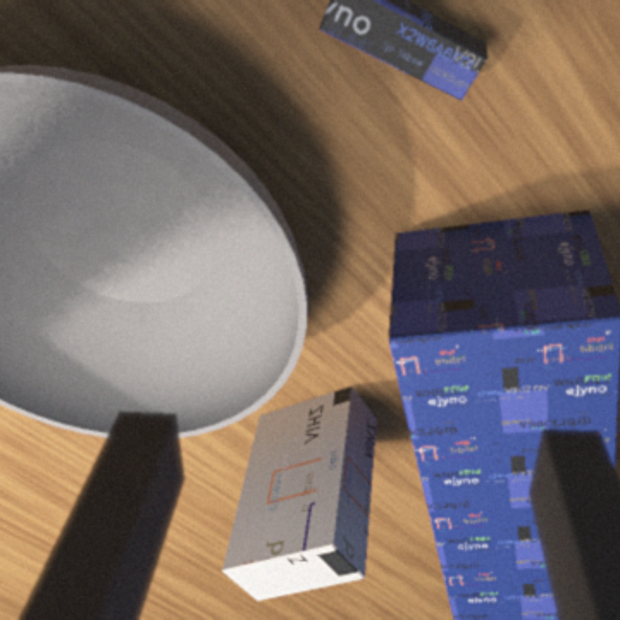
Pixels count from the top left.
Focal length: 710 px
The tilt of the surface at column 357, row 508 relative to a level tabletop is 90°.
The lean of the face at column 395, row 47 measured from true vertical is 90°.
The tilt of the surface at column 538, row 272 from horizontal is 90°.
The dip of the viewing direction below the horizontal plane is 48°.
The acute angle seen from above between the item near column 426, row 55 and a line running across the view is 23°.
